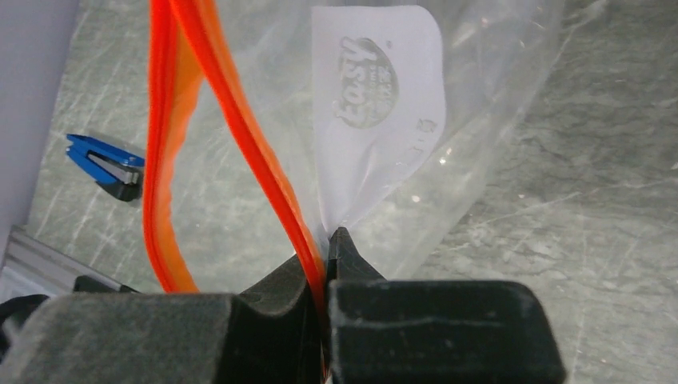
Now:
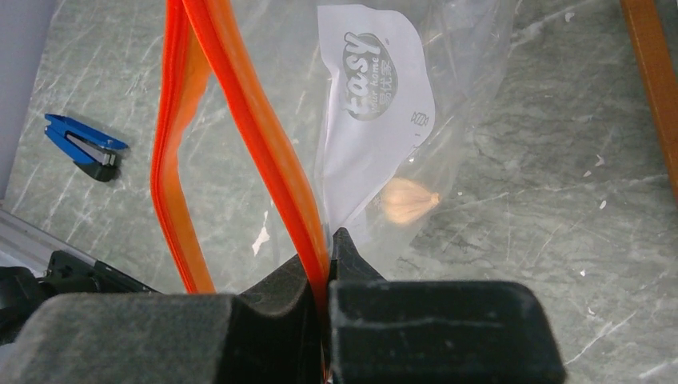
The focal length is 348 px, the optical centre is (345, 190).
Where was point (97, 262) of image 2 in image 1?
[122, 286]
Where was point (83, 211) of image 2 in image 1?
[106, 233]
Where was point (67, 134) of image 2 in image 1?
[89, 154]
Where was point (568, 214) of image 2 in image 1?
[655, 213]
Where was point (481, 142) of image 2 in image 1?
[543, 137]
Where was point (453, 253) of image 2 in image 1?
[518, 263]
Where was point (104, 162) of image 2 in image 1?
[126, 180]
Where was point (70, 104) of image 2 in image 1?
[91, 123]
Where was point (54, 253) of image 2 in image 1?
[78, 278]
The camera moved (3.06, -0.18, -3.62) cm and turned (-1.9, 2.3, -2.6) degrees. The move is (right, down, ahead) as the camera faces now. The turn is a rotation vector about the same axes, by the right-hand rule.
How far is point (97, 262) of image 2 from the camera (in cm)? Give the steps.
Match in image 1: (122, 286)
Lens distortion: small
Corrected for the turn = (122, 286) rotated by (1.9, -2.3, 2.6) degrees = (100, 265)
Parallax in x = 100 − 97 = 3 px, too small to triangulate
Estimated depth ≈ 51.7 cm
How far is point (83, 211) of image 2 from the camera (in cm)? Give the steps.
Match in image 1: (106, 233)
Lens distortion: small
Corrected for the turn = (106, 233) rotated by (1.9, -2.3, 2.6) degrees = (84, 211)
Parallax in x = 84 − 83 = 1 px, too small to triangulate
Estimated depth ≈ 53.4 cm
